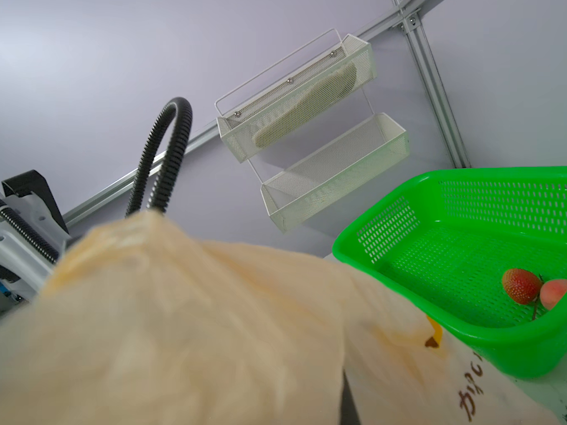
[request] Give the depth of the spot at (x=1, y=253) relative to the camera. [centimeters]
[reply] 31.7
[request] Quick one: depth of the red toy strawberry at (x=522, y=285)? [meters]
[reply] 0.298
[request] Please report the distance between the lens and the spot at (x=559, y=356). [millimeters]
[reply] 239
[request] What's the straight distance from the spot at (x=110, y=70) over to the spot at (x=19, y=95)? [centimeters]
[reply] 18.9
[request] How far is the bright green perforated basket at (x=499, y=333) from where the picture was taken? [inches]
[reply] 8.3
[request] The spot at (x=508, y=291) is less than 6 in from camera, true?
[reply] No
